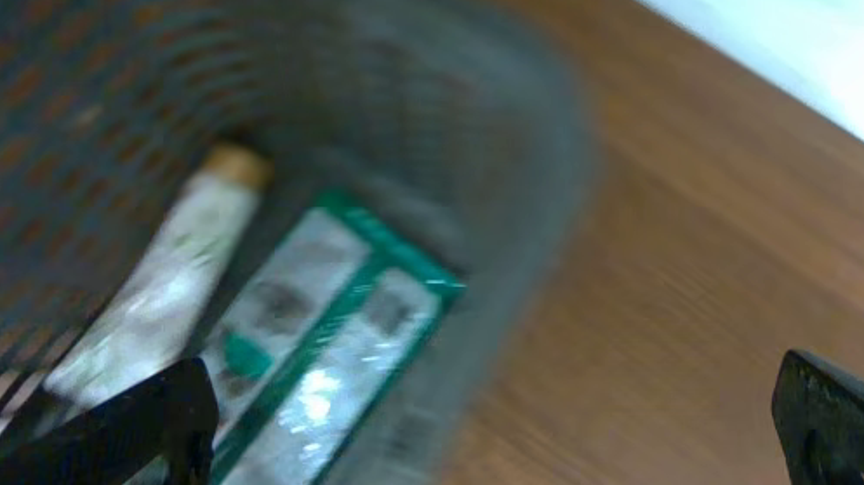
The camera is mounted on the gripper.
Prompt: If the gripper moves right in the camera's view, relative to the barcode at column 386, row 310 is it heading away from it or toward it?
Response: Away from it

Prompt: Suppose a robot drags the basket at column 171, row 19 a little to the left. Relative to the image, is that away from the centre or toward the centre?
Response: Away from the centre

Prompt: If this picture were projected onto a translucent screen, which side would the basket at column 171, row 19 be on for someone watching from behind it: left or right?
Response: Right

